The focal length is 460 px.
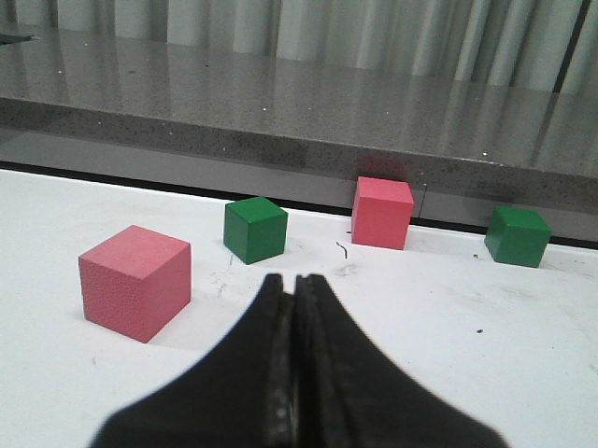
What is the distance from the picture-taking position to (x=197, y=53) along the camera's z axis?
3.455 feet

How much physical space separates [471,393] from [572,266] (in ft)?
0.91

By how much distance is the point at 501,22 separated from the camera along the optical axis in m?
1.08

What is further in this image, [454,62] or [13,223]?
[454,62]

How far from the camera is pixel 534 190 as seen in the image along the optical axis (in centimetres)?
55.0

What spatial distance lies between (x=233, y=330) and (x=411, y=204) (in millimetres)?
428

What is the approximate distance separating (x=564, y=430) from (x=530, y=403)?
0.087ft

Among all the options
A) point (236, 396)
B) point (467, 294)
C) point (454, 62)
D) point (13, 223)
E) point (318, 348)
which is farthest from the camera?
point (454, 62)

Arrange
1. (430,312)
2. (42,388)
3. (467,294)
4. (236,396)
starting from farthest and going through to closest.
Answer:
1. (467,294)
2. (430,312)
3. (42,388)
4. (236,396)

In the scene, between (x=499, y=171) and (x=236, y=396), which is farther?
(x=499, y=171)

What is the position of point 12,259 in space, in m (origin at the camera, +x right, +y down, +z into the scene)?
(-0.267, 0.053, 0.429)

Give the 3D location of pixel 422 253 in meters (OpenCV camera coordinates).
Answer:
(0.139, 0.057, 0.520)

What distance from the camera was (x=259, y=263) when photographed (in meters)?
0.47

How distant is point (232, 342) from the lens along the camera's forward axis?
8.4 cm

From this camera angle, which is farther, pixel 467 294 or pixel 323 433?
pixel 467 294

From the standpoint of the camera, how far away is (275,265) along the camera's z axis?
466 mm

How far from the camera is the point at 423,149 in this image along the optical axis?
56.3 centimetres

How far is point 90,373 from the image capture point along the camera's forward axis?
1.047 feet

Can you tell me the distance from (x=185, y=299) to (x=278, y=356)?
0.33 m

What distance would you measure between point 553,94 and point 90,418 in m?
1.13

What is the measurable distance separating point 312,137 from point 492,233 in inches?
9.45

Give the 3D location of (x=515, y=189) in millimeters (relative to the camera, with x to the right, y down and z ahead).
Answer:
(257, -17, 551)

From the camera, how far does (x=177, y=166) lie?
590mm
